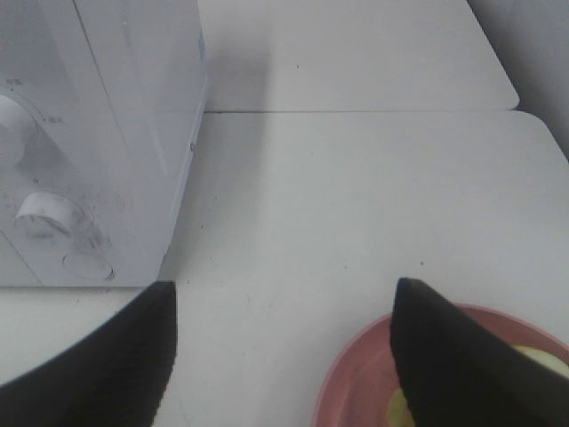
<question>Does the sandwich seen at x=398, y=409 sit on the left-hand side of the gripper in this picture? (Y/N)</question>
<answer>N</answer>
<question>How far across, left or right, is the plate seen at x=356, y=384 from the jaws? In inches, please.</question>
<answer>I'd say 2.1 in right.</answer>
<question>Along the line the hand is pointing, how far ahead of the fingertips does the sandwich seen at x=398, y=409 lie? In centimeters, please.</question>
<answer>I'd say 12.4 cm.</answer>
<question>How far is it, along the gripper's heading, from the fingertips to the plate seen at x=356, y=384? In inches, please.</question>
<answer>Close to 5.6 in.</answer>
